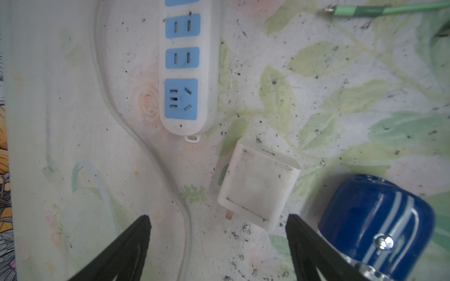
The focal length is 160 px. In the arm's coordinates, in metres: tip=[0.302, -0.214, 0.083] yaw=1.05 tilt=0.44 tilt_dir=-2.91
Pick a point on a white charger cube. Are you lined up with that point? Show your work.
White charger cube: at (263, 173)
Where the gripper would land: (237, 188)
Offset right in the picture ≈ 0.022 m
Offset up in the picture ≈ 0.016 m
Picture right, in the arm's axes = (cos(yaw), sin(yaw)) = (cos(1.05), sin(1.05)) = (0.498, 0.867)
Picture up, in the arm's axes = (-sin(yaw), cos(yaw)) = (-0.867, 0.498)
Move = offset right * picture right + offset up * picture up = 0.022 * (0.498, 0.867) + 0.016 * (-0.867, 0.498) = (-0.003, 0.027) m
New position = tip + move = (0.302, -0.214) + (-0.003, 0.027) = (0.299, -0.187) m
Length of the move = sqrt((-0.003)^2 + 0.027^2) = 0.027 m
Lined up (within 0.02 m)? 0.027 >= 0.02, so no
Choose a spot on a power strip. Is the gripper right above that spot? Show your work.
Power strip: at (189, 25)
Where the gripper would land: (237, 188)
Offset right in the picture ≈ -0.045 m
Offset up in the picture ≈ 0.133 m
Picture right, in the arm's axes = (cos(yaw), sin(yaw)) = (cos(1.05), sin(1.05)) = (0.498, 0.867)
Picture up, in the arm's axes = (-sin(yaw), cos(yaw)) = (-0.867, 0.498)
Move = offset right * picture right + offset up * picture up = -0.045 * (0.498, 0.867) + 0.133 * (-0.867, 0.498) = (-0.138, 0.027) m
New position = tip + move = (0.302, -0.214) + (-0.138, 0.027) = (0.164, -0.187) m
Length of the move = sqrt((-0.138)^2 + 0.027^2) = 0.141 m
Lined up (within 0.02 m)? 0.141 >= 0.02, so no
